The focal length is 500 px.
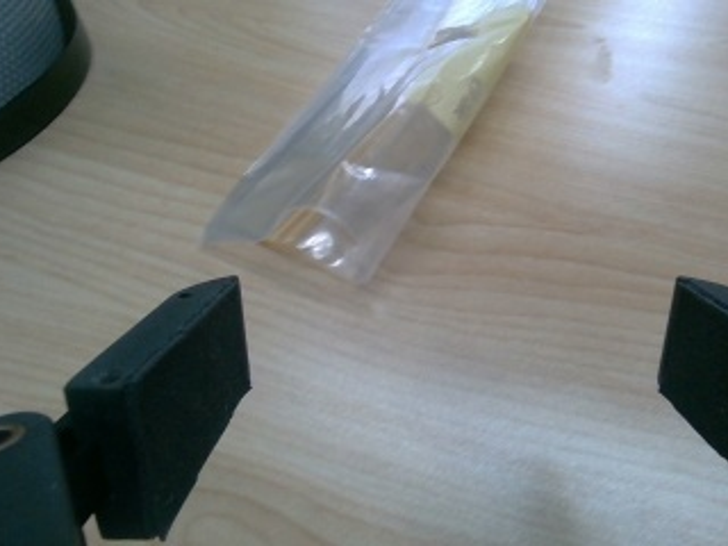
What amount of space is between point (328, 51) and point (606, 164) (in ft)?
0.504

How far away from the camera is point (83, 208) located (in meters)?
0.209

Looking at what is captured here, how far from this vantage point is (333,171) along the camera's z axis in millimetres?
161

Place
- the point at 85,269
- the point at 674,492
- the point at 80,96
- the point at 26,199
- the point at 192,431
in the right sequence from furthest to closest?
1. the point at 80,96
2. the point at 26,199
3. the point at 85,269
4. the point at 674,492
5. the point at 192,431

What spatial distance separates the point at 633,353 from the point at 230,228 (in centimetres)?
14.9

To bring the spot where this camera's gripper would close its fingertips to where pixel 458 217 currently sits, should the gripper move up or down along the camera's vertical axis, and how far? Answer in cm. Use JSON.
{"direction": "up", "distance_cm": 3.0}

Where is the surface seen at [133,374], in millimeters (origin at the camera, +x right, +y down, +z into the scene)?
(-30, 13, 66)

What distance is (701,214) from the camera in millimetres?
178

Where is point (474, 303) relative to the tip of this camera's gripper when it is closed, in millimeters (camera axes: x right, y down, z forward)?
(19, 2, 54)

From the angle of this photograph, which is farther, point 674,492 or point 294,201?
point 294,201

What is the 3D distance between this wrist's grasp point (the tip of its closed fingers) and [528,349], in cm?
5.7

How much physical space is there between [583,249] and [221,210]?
0.139 m

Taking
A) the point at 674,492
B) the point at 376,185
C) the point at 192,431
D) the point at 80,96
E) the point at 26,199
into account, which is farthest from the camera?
the point at 80,96

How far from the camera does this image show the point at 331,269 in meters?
0.175

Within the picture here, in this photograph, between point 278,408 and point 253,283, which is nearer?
point 278,408

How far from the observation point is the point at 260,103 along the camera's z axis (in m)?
0.240

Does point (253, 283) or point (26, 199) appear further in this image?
point (26, 199)

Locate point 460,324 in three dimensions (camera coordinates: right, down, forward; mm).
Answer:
(32, 17, 161)

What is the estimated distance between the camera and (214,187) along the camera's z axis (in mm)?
209

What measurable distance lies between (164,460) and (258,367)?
8.9 cm

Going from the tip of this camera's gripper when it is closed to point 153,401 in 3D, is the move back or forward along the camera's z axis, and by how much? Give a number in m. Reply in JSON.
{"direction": "back", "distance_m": 0.043}

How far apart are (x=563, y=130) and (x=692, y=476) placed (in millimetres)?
146

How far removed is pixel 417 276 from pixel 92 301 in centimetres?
11.5

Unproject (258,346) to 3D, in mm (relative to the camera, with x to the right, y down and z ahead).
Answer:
(-34, 24, 164)

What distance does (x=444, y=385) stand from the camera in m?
0.150

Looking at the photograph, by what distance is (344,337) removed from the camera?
163 mm

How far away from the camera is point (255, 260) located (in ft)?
0.605
